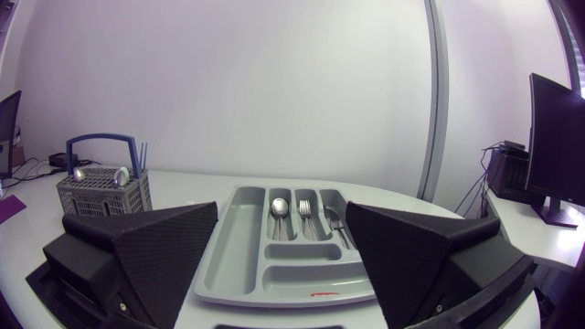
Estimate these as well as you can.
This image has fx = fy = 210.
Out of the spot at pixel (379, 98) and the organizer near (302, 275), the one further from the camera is the spot at pixel (379, 98).
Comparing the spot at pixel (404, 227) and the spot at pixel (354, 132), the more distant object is the spot at pixel (354, 132).
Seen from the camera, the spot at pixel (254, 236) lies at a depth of 41.0 cm.
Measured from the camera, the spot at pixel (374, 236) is 8.0 cm away.
